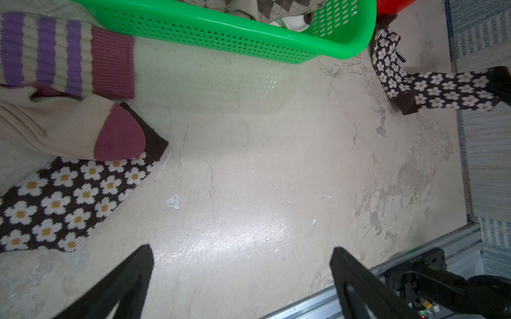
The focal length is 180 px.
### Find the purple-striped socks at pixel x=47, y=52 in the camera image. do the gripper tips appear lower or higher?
lower

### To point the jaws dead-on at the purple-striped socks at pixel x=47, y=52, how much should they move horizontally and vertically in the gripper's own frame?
left 7.9 inches / up 3.7 inches

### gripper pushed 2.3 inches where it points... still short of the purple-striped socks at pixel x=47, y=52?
yes

